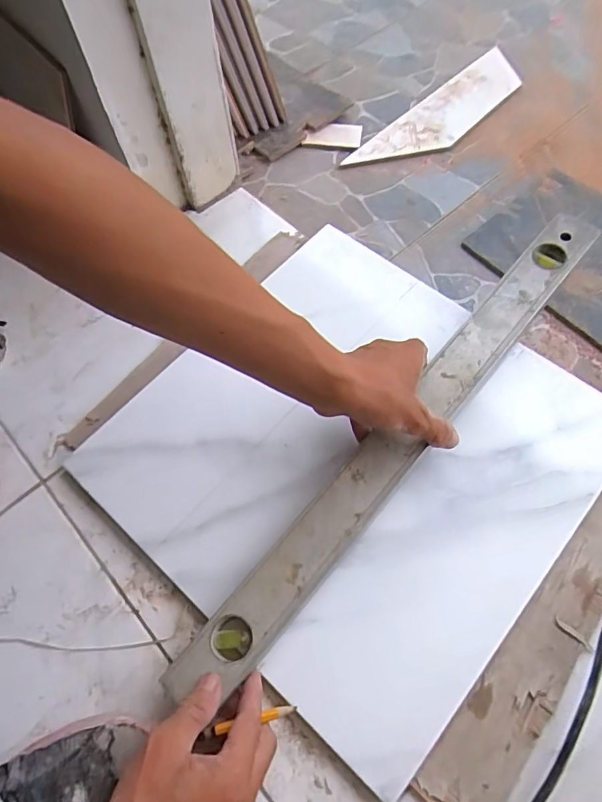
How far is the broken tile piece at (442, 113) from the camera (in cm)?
80.3
